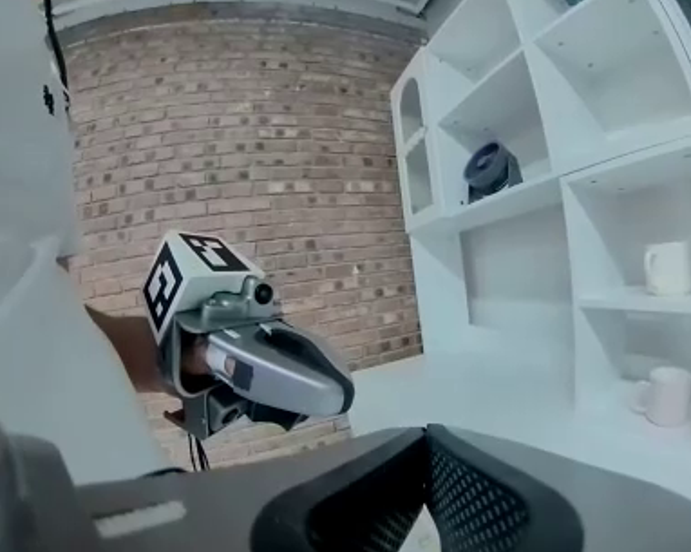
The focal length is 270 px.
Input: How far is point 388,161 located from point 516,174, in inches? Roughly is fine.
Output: 28in
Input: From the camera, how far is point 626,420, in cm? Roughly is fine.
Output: 29cm
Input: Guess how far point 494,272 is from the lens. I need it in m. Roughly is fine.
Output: 0.96m
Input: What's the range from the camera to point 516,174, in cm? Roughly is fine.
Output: 63cm
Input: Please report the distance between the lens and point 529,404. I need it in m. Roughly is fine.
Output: 0.50m
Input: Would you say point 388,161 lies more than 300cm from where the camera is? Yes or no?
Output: No
